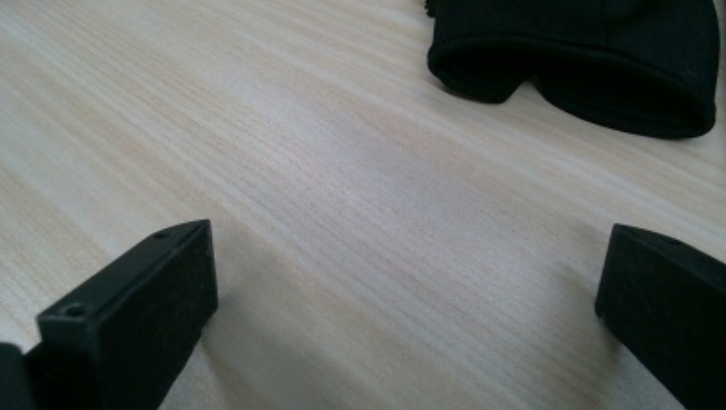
Prompt: What's the distance to the point at (441,80) from the camera position?
A. 123 millimetres
B. 48 millimetres
C. 77 millimetres
D. 197 millimetres
Response: A

Prompt: Is the point at (8,48) further back in the scene than the black glove cuff located at (583,49)?
A. No
B. Yes
Response: B

Prompt: Distance of the point at (109,46) from the lens?
A. 139 millimetres
B. 269 millimetres
Response: A

Prompt: Next: the point at (334,46) or the point at (380,287), which is closer to the camera?
A. the point at (334,46)
B. the point at (380,287)
Response: B

